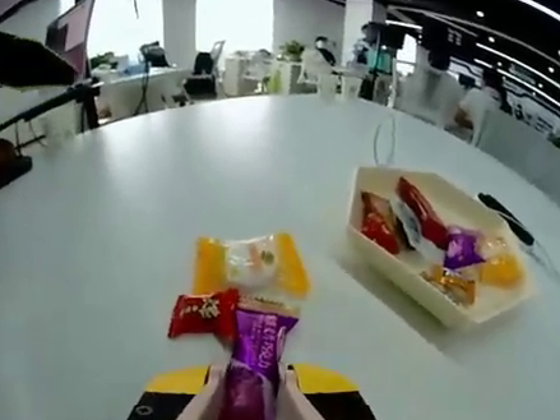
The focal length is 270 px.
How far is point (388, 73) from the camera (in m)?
2.867
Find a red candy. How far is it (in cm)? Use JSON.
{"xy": [198, 313], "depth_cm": 14.8}
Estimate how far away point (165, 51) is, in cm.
353.2
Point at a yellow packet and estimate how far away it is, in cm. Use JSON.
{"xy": [260, 263], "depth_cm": 17.5}
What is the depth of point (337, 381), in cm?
8.6
